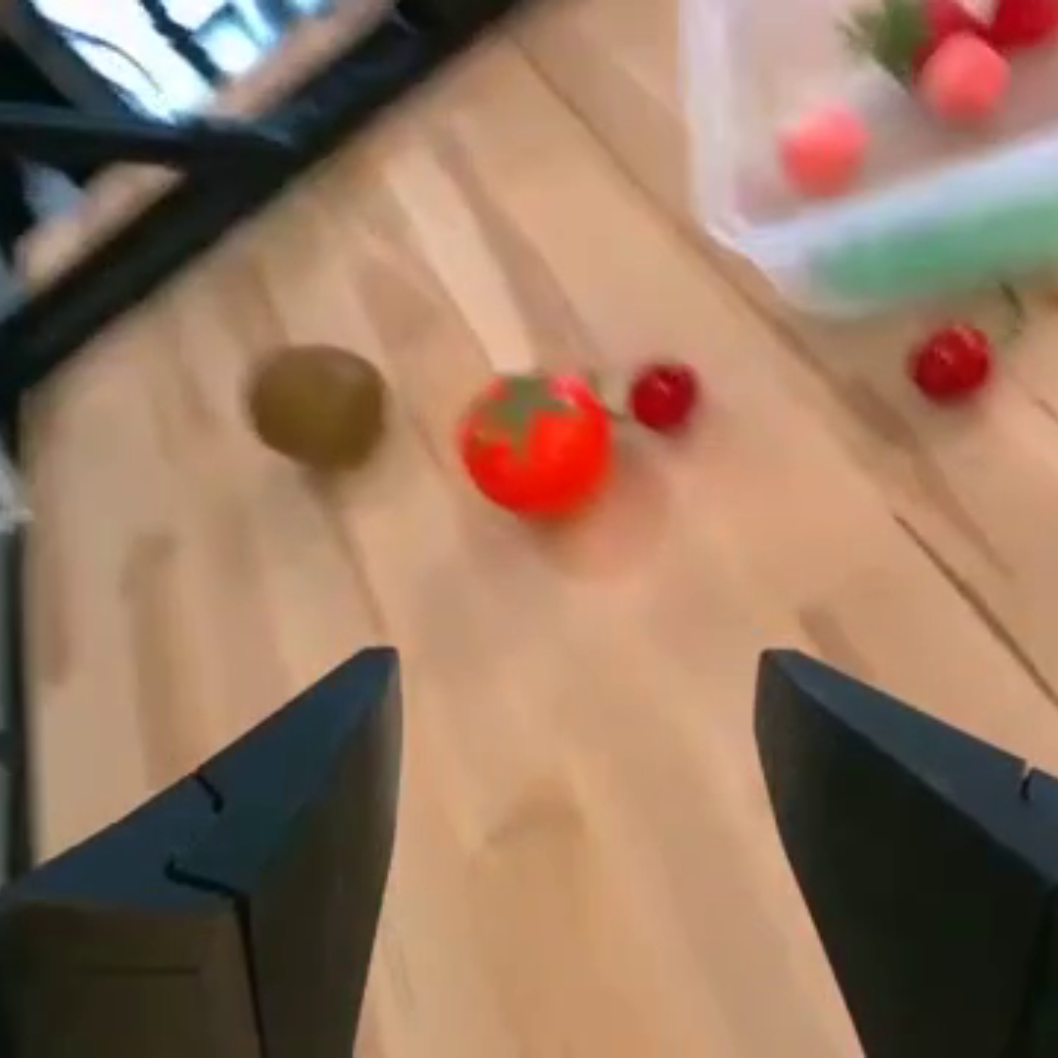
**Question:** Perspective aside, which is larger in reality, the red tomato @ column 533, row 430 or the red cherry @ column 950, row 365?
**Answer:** The red tomato

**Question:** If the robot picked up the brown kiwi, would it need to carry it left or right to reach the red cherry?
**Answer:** Right

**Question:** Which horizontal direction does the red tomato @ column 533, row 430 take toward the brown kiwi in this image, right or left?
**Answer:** Left

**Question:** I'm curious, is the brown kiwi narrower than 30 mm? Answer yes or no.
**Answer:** No

